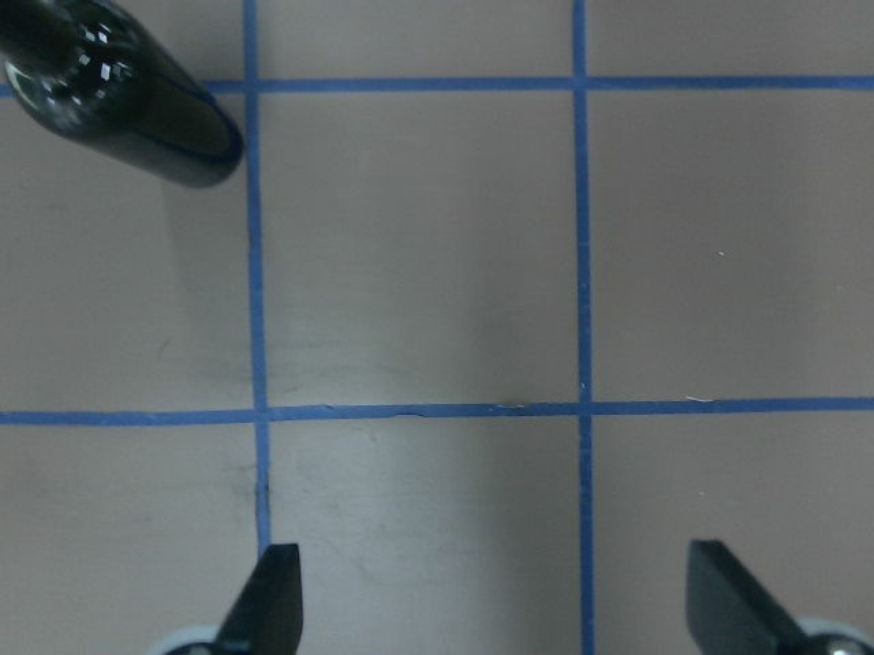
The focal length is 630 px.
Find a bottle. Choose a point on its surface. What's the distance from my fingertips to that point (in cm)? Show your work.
Where the fingertips would meet: at (489, 556), depth ≈ 16.0 cm
Bottle: at (89, 74), depth ≈ 29.3 cm
Forward = object depth − fingertip depth = 29.3 − 16.0 = 13.3 cm
Right of the fingertips ≈ -17.6 cm
Down from the fingertips ≈ -17.6 cm
Straight-line distance = √(forward² + right² + down²) = √(13.3² + (-17.6)² + (-17.6)²) = 28.2 cm
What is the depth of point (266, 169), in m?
0.466
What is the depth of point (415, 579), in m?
0.475
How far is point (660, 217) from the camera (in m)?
0.470
